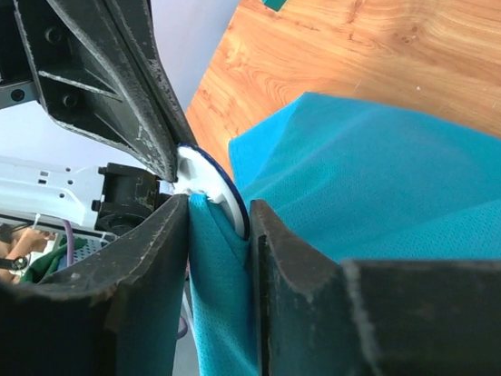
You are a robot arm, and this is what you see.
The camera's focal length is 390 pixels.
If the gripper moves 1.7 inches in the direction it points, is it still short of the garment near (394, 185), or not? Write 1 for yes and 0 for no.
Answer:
1
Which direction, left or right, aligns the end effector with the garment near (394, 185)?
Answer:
Right.
